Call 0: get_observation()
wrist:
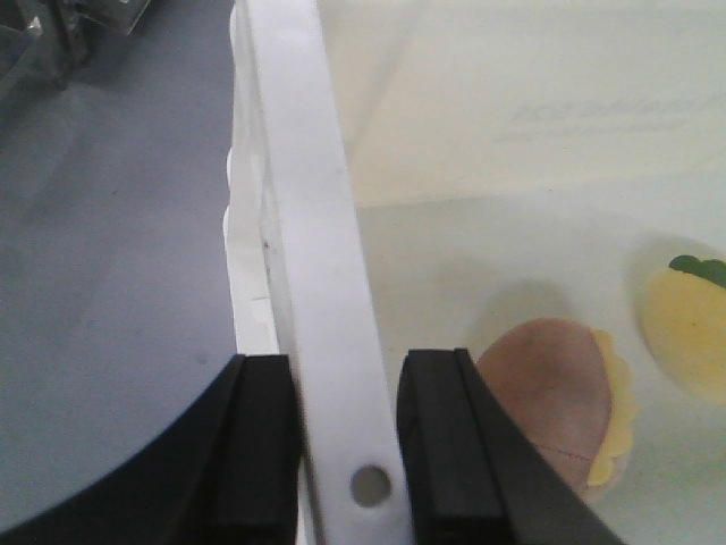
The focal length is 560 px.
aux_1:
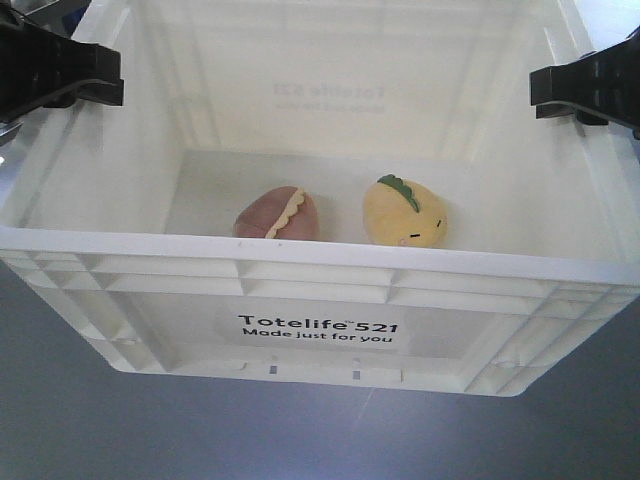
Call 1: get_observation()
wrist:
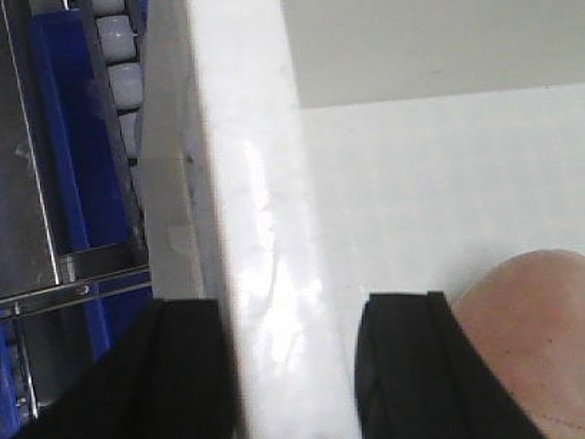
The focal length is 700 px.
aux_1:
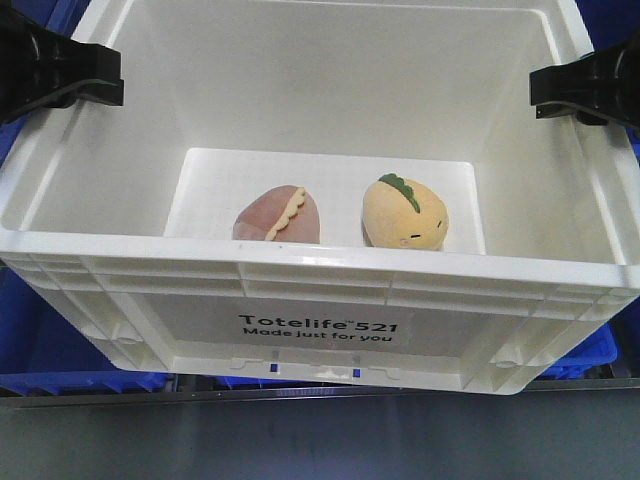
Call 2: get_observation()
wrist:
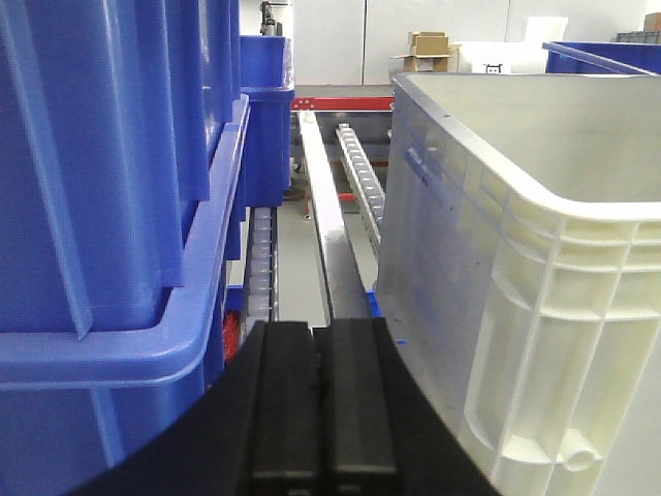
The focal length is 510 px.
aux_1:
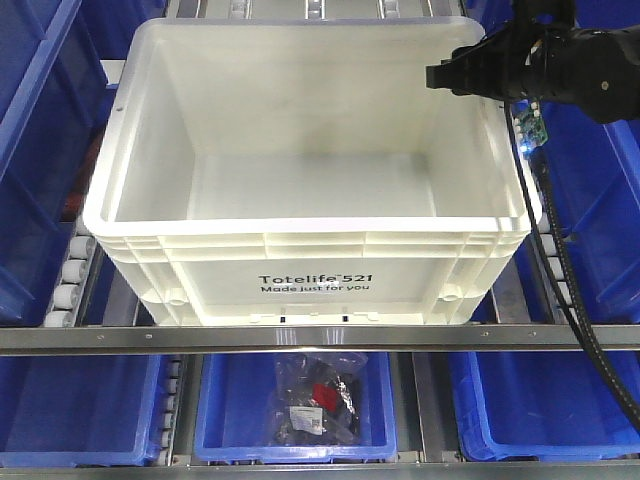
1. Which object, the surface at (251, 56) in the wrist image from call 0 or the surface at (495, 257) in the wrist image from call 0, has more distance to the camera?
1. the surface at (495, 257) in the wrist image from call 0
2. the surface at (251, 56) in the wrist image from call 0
1.
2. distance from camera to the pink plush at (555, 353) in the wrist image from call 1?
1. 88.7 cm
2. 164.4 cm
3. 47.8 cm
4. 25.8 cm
4.
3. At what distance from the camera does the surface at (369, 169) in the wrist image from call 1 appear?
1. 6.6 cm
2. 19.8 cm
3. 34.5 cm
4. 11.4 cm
3.
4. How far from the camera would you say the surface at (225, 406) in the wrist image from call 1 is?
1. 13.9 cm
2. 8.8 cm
2.
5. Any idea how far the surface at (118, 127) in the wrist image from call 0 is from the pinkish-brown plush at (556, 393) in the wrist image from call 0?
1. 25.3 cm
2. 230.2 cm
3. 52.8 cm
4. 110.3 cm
4.
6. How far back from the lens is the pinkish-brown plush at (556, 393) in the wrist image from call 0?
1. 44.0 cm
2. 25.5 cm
2.
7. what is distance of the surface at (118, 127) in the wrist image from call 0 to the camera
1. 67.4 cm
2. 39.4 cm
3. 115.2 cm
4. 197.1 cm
3.
